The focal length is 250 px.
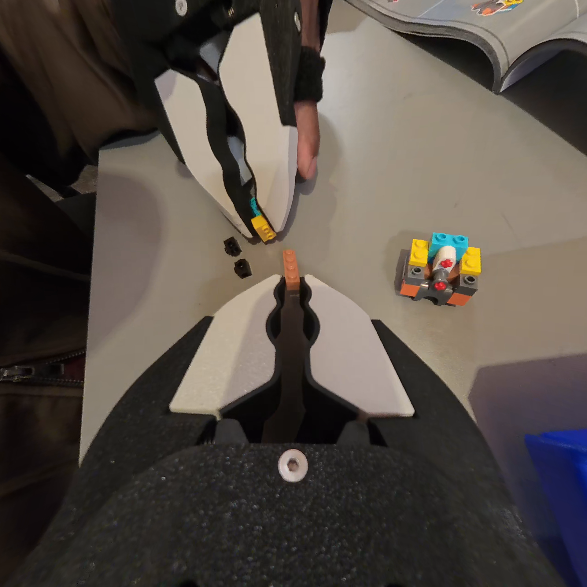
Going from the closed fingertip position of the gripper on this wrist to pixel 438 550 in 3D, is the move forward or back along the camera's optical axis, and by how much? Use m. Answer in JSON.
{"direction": "back", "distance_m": 0.104}

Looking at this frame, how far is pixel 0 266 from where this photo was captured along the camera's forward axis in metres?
0.18

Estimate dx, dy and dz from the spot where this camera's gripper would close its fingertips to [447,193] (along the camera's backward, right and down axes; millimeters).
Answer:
(-13, 99, -56)

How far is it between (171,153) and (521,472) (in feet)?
1.04

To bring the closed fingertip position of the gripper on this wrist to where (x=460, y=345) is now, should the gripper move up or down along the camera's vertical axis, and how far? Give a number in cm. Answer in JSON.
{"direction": "down", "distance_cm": 3.6}

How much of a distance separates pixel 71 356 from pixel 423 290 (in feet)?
0.87

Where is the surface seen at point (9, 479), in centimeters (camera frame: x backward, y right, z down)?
(-14.6, -16.8, 11.0)

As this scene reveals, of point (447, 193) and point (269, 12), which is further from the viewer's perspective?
point (447, 193)

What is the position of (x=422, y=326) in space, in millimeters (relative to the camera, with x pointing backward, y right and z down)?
(-139, 73, 19)

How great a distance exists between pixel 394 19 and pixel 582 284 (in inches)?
9.51

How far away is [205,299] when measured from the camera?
0.17 meters

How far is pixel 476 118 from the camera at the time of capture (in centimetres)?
16.8

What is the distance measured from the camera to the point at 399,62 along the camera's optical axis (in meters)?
0.20

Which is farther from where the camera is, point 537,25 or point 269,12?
point 537,25

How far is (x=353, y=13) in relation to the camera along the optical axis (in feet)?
0.73

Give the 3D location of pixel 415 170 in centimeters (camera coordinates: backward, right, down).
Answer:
(-16.7, 8.3, -8.4)

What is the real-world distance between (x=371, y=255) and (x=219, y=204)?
100 millimetres

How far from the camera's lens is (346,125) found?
0.19m

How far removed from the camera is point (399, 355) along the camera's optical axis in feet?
0.27

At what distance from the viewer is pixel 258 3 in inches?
3.94

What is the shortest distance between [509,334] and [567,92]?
168 millimetres

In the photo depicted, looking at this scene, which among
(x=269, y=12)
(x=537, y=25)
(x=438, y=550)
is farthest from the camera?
(x=537, y=25)

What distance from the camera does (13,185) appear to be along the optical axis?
0.20 metres

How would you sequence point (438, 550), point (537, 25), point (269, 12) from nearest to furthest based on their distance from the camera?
point (438, 550) < point (269, 12) < point (537, 25)

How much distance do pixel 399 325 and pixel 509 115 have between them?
0.528 ft

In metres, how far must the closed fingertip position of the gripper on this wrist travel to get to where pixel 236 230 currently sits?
0.07

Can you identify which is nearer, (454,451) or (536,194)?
(454,451)
